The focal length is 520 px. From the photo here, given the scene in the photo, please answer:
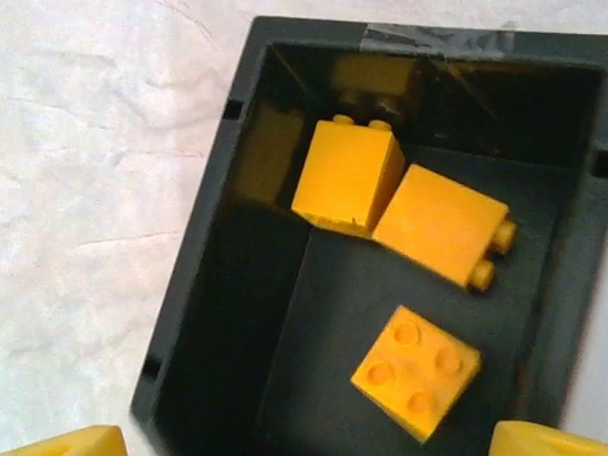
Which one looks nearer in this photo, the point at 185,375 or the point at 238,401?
the point at 185,375

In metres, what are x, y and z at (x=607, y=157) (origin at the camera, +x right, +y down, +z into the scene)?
(0.075, -0.018, 0.129)

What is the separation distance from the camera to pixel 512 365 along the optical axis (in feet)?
0.635

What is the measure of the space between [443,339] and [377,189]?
2.43 inches

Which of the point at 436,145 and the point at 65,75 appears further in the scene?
the point at 65,75

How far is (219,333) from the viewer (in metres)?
0.186

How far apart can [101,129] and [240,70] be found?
0.161 m

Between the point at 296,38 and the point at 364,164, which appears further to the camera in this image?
the point at 364,164

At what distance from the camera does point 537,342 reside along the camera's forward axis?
0.126 meters

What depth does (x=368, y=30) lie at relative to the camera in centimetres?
16.2

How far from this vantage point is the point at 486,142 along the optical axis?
0.202 metres

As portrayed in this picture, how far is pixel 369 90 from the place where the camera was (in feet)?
0.614

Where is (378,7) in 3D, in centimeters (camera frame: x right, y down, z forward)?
(3.6, -10.6, 25.4)

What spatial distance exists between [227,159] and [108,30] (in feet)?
0.665

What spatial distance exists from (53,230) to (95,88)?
0.293 feet

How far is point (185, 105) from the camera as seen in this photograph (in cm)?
28.5

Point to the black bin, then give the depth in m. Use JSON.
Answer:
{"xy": [200, 335], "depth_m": 0.176}

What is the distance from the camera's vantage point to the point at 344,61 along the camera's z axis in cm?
17.2
